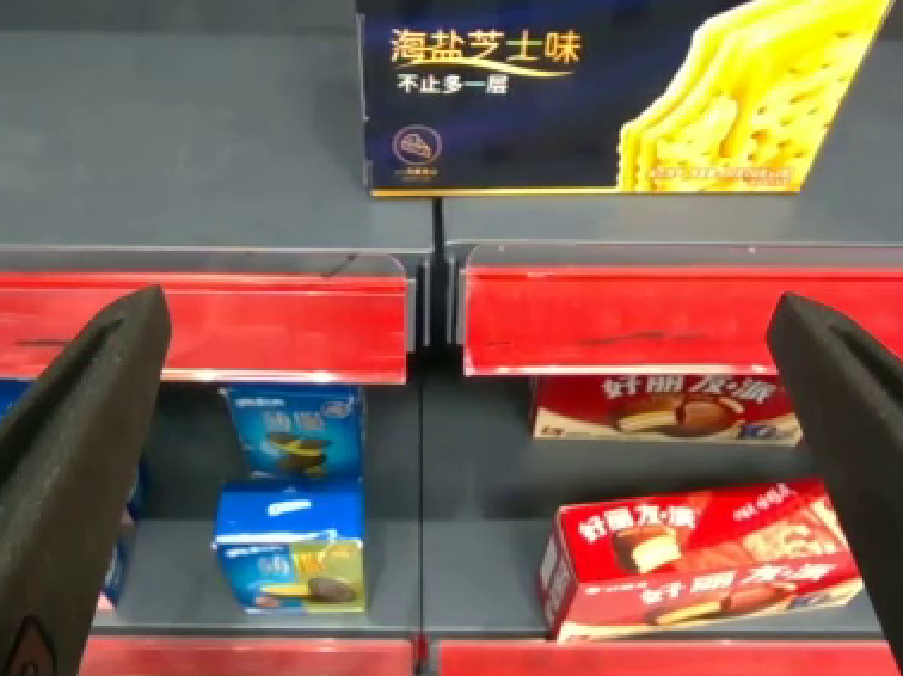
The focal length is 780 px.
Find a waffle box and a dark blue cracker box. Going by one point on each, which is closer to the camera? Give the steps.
Waffle box: pixel (610, 51), depth ≈ 23.5 cm
Dark blue cracker box: pixel (287, 543), depth ≈ 50.7 cm
Comparison: 23.5 < 50.7
Closer: waffle box
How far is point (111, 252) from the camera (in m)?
0.268
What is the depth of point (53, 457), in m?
0.086
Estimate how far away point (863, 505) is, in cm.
9.8
